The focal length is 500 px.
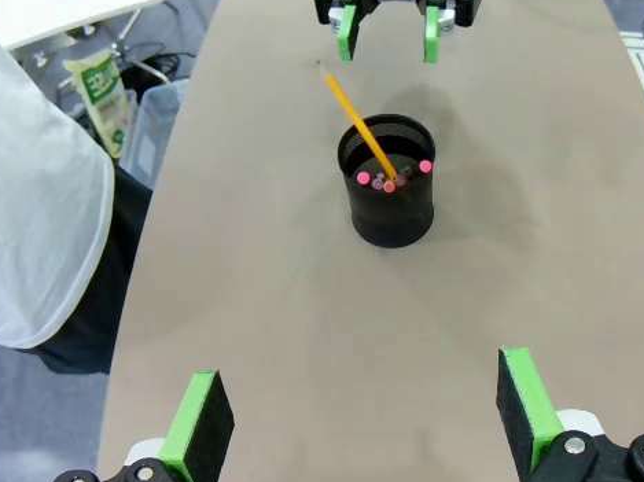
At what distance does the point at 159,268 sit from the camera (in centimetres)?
51.6

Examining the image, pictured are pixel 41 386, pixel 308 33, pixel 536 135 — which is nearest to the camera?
pixel 536 135

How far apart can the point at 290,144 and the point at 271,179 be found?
0.164 ft

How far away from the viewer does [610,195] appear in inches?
18.04

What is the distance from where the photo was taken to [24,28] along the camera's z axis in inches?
34.71

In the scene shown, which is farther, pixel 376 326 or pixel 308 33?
pixel 308 33

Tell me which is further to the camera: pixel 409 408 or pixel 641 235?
pixel 641 235

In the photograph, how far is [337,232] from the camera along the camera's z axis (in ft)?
1.633

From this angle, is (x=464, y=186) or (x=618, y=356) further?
(x=464, y=186)

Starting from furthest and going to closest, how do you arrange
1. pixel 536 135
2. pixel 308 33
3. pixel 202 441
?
1. pixel 308 33
2. pixel 536 135
3. pixel 202 441

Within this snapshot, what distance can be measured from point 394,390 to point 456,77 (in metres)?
0.378

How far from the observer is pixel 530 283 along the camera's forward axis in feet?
1.424

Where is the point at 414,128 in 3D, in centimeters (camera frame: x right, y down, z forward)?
(8.0, -9.8, 42.1)

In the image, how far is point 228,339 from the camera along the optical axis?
18.26 inches

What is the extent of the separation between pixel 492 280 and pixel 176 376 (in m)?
0.313

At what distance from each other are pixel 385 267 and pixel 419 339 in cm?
7.9

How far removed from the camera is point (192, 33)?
231.9 centimetres

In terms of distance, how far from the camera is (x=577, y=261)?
43.4 cm

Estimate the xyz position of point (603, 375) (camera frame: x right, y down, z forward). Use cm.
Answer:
(24.6, 12.0, 37.9)

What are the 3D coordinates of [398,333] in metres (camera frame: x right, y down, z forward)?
(0.068, 0.083, 0.438)

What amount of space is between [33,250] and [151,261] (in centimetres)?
19.5

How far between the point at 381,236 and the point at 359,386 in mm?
139

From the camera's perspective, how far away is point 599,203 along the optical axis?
0.457m
